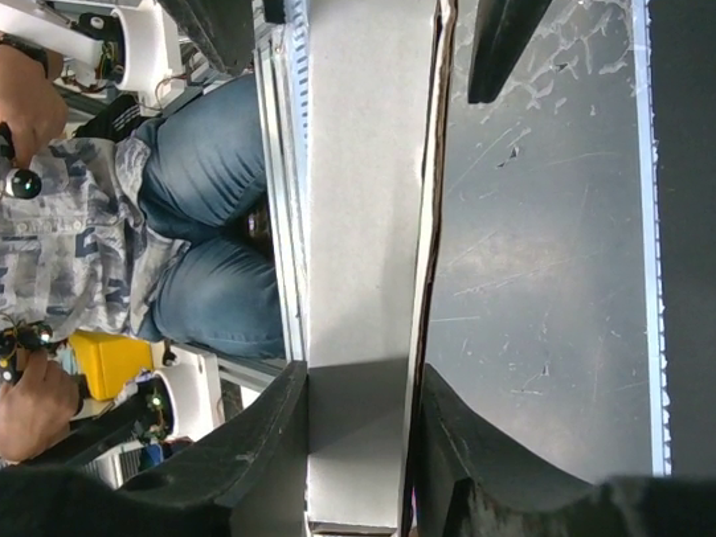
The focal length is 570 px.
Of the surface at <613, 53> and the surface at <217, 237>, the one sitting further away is the surface at <217, 237>.
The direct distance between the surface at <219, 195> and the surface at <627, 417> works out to 751 mm.
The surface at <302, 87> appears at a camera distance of 620 mm.
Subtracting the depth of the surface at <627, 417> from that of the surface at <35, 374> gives 393 mm.
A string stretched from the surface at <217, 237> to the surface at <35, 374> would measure 407 mm.
